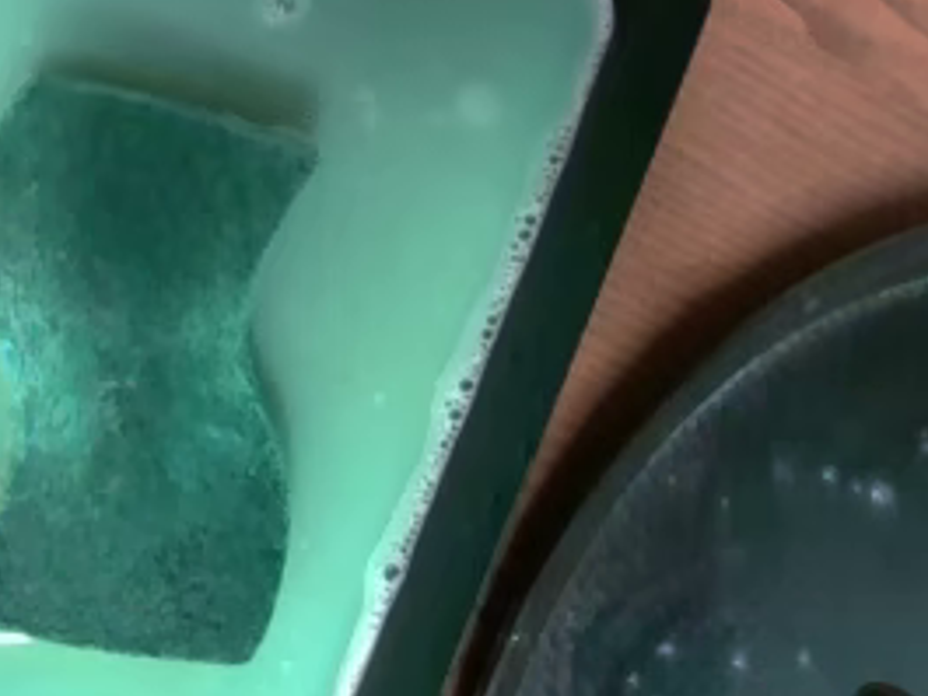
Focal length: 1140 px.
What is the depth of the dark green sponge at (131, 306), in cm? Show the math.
Physical span ≈ 11.2 cm
Edge pixels: (106, 650), (147, 99)
Span in pixels = √((147 − 106)² + (650 − 99)²) = 553 px
Depth = focal length × physical span / span in pixels = 1140 × 11.2 / 553 = 23.1 cm
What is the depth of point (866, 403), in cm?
30.6
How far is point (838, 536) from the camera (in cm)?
30.6
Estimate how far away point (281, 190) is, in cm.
23.9
